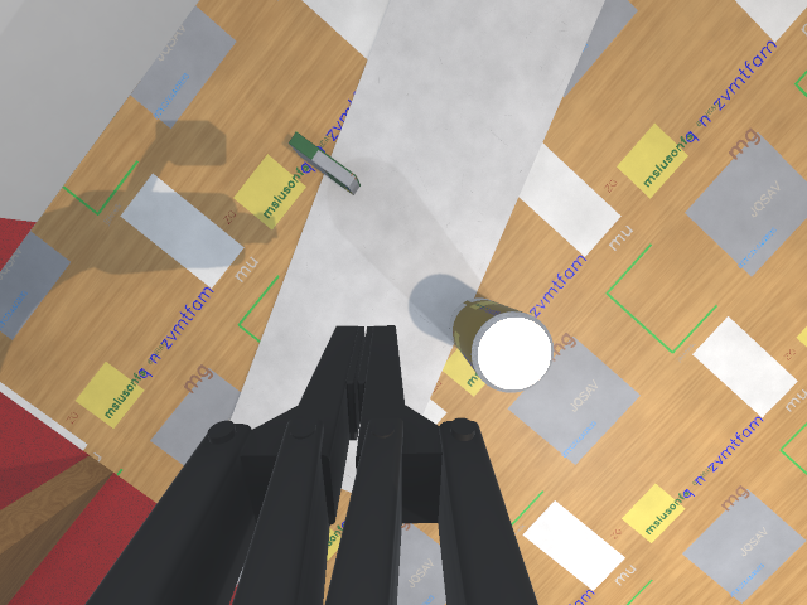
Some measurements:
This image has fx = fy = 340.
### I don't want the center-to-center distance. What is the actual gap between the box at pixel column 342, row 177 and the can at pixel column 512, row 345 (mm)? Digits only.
167

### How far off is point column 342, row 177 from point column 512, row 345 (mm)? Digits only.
220

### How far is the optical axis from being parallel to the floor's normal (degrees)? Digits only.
6

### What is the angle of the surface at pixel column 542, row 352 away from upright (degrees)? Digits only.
90

